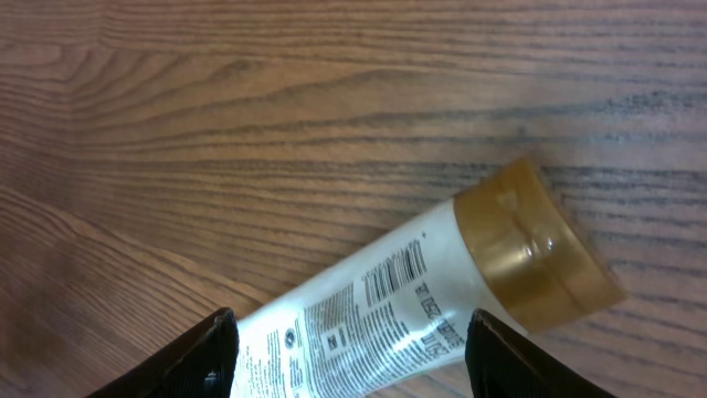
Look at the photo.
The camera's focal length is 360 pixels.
1. Compared with pixel [667, 338], is pixel [146, 90] closer to the camera?
no
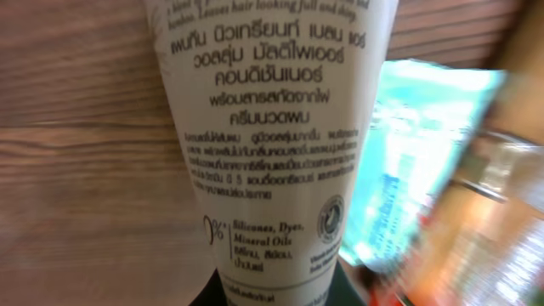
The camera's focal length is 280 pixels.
2. Compared with the white printed tube seen at [272, 127], is pixel [374, 180] closer to the camera?
no
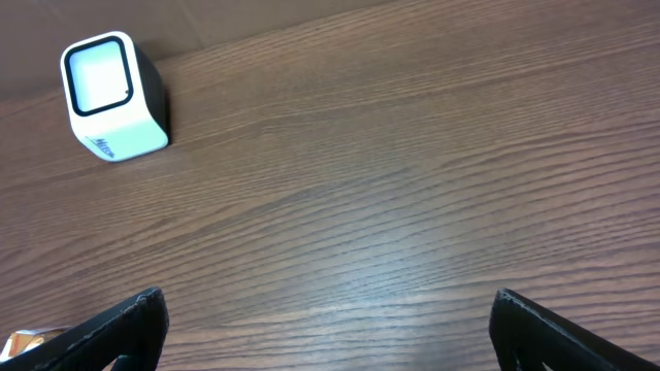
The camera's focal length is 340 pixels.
3. Compared with pixel [134, 279], is pixel [180, 146] closer to the camera?
no
